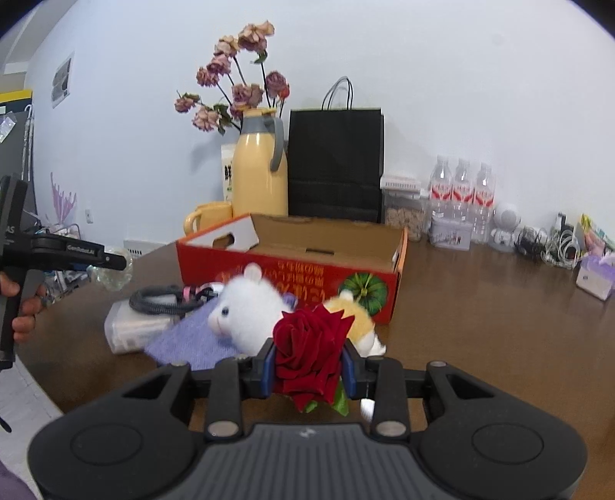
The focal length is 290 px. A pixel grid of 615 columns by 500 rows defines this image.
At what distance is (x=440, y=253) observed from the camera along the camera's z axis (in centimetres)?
59.9

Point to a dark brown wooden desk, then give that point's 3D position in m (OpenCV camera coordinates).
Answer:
[481,327], at (0.228, 0.066, 0.326)

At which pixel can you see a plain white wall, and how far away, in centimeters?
(442, 77), 58.6 centimeters

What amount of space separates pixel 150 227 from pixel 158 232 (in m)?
0.07

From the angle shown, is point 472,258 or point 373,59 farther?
point 373,59

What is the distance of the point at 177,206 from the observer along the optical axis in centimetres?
105.4

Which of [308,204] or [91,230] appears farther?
[91,230]

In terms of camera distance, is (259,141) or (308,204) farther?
(308,204)

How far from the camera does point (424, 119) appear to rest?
2.156 ft

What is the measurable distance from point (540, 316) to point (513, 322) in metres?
0.07

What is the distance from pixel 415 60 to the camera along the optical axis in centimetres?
58.9

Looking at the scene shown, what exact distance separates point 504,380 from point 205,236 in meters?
0.48

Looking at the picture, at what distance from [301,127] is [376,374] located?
735 millimetres

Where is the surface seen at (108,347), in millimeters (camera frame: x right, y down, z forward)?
(-240, 84, 275)

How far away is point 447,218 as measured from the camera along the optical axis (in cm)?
67.7

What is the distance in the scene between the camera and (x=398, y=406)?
0.07 m

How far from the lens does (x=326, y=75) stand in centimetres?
69.3

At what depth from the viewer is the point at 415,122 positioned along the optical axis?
670 millimetres

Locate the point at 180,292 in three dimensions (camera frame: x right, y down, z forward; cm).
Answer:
(-16.0, 1.8, 33.3)
